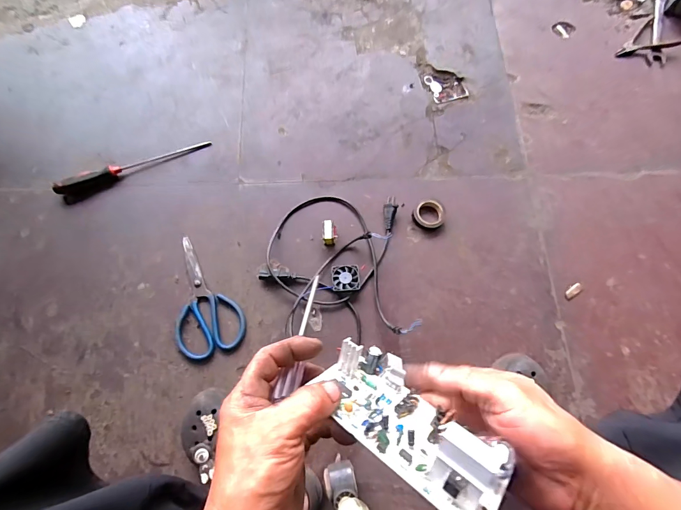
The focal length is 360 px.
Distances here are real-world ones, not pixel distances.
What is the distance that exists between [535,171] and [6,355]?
41.20 inches

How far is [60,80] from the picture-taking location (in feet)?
2.572

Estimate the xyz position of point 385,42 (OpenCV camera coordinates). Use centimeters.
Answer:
(10.4, -49.5, 83.9)

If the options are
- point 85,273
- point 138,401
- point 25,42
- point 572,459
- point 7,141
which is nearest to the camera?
point 572,459

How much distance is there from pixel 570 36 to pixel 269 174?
0.793 meters

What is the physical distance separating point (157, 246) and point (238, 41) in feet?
1.670

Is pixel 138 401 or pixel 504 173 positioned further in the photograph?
pixel 504 173

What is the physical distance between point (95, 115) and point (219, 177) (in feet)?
1.019

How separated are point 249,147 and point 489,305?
0.565 meters

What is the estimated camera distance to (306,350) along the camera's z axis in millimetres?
279

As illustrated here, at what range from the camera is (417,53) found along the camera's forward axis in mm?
834

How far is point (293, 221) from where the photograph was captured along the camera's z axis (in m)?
0.704

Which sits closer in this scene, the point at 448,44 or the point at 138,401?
the point at 138,401

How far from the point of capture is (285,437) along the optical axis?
21.6cm

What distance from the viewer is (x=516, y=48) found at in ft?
2.751

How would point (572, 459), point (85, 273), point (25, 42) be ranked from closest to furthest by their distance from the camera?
1. point (572, 459)
2. point (85, 273)
3. point (25, 42)

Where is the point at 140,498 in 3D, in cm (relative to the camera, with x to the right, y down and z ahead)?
(-16.5, 20.1, 29.7)

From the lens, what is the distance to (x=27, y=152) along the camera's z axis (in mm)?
729

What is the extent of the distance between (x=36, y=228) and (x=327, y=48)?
70.5 centimetres

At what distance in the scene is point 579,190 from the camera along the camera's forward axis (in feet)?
2.402

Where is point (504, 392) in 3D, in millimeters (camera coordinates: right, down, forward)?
(108, 91, 238)

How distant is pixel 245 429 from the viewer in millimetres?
224
